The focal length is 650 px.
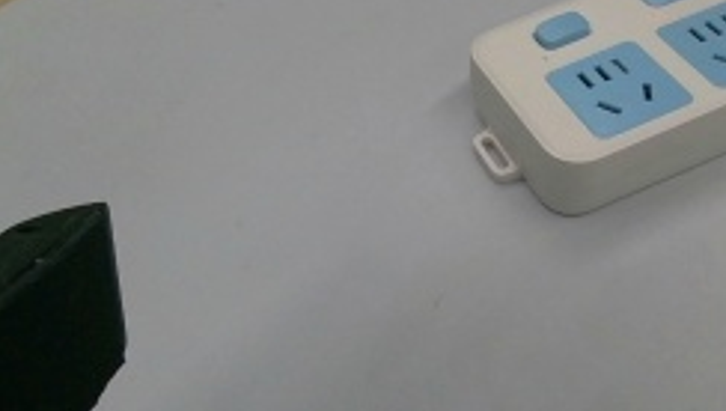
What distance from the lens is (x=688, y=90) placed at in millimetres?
196

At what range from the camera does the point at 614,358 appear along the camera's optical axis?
17.8 centimetres

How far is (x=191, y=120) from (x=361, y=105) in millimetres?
73

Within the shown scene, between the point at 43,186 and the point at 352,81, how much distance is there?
13.3 centimetres

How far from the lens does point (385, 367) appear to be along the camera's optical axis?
0.626ft

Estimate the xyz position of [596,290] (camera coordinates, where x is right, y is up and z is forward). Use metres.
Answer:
(0.071, -0.026, 0.192)

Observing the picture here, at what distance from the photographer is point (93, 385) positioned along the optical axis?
86 millimetres

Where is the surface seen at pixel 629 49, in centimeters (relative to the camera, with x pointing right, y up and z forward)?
(8.8, 5.2, 21.1)

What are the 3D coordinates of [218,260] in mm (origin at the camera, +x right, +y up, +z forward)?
(-50, -19, 227)

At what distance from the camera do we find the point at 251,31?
0.303m

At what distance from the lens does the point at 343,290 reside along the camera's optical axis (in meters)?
0.210

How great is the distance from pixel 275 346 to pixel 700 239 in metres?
0.135

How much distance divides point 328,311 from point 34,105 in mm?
185

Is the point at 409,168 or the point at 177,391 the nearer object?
the point at 177,391

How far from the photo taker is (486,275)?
20.3 centimetres

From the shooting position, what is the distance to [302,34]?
0.966 feet

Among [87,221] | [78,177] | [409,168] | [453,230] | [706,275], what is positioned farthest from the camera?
[78,177]

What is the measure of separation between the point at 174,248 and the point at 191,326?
0.034 m

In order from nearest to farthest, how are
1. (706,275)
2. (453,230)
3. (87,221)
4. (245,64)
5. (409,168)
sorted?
(87,221), (706,275), (453,230), (409,168), (245,64)

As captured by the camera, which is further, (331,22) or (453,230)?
(331,22)

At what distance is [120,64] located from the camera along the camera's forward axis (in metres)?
0.307

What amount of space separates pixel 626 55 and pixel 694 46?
2.2cm
